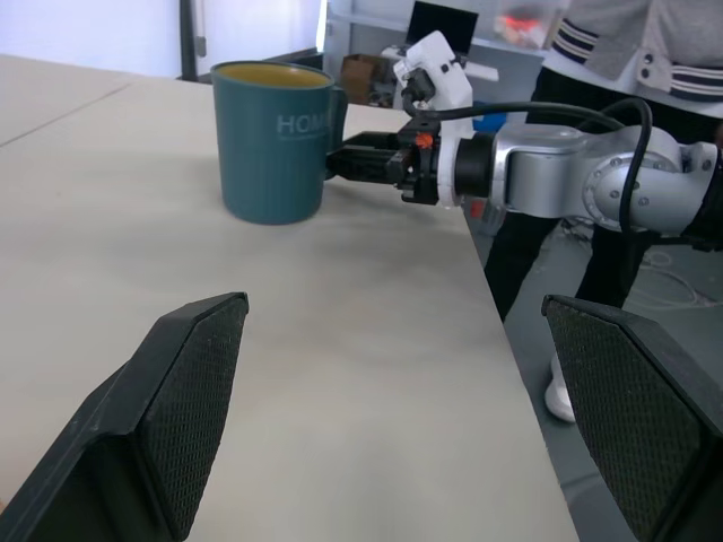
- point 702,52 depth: 70.1 cm.
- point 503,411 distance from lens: 22.2 cm.
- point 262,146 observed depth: 30.6 cm.
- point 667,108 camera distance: 80.9 cm.
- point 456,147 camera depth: 31.8 cm.
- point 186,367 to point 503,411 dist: 18.9 cm.
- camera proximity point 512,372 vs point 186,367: Point 186,367.
